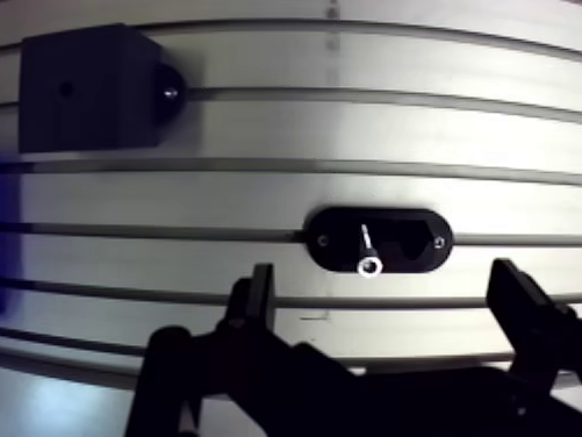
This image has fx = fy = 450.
**From where the camera stands, is the dark block or the black oval bracket seen at column 407, row 236 closer?**
Should be the dark block.

**How long is the black oval bracket seen at column 407, row 236 in reality?**
10.4 centimetres, roughly.

